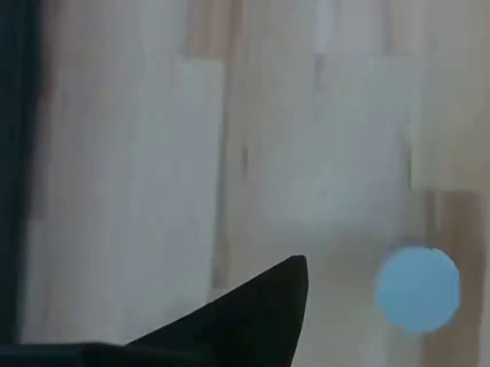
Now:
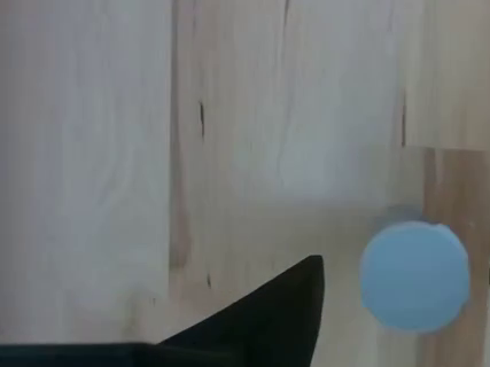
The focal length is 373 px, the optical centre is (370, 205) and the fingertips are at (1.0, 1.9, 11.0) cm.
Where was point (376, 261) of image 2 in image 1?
[386, 277]
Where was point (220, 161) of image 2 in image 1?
[258, 196]
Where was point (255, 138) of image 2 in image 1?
[287, 178]
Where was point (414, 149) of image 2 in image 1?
[418, 191]
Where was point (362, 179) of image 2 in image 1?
[373, 213]
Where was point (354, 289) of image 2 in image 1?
[366, 302]
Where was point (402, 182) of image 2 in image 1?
[407, 217]
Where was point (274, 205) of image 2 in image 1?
[300, 232]
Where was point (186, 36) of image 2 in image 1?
[235, 97]
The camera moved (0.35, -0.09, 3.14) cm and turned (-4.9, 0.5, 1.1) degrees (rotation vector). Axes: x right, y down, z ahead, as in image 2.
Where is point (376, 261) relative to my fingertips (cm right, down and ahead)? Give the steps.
In image 1: (386, 277)
Lens distortion: small
Corrected for the turn = (386, 277) rotated by (4.9, -0.5, -1.1) degrees = (384, 244)
Disparity in y = 244 - 261 = -17 px
Pixels from centre = 244 - 205 = 39 px
Depth = (focal length × move down - pixels from centre × move ahead) / disparity = (373 × (-0.09) - 39 × 3.14) / (-17) = (-33.57 - 122.46) / (-17) = -156.03 / (-17) = 9.2 cm
Right of the camera = (x - centre x) × depth / focal length = (376 - 370) × 9.2 / 373 = 0.1 cm
Down from the camera = (y - centre y) × depth / focal length = (261 - 205) × 9.2 / 373 = 1.4 cm
From the fingertips = (right, down, depth) - fingertips = (0.1, 1.4, 9.2) - (1.0, 1.9, 11.0) = (-0.9, -0.5, -1.8) cm
Would closing now pinch that exact spot? maybe
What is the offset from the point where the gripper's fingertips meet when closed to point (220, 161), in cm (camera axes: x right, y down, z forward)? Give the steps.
In image 1: (258, 196)
Lens distortion: small
Corrected for the turn = (258, 196) rotated by (4.9, -0.5, -1.1) degrees = (253, 166)
Disparity in x = 253 - 220 = 33 px
Pixels from centre = 253 - 370 = -117 px
Depth = (focal length × move right - pixels from centre × move ahead) / disparity = (373 × 0.35 - (-117) × 3.14) / 33 = (130.55 - (-367.38)) / 33 = 497.93 / 33 = 15.1 cm
Right of the camera = (x - centre x) × depth / focal length = (220 - 370) × 15.1 / 373 = -6.1 cm
Down from the camera = (y - centre y) × depth / focal length = (161 - 205) × 15.1 / 373 = -1.8 cm
From the fingertips = (right, down, depth) - fingertips = (-6.1, -1.8, 15.1) - (1.0, 1.9, 11.0) = (-7.1, -3.7, 4.1) cm
Would closing now pinch that exact spot? no
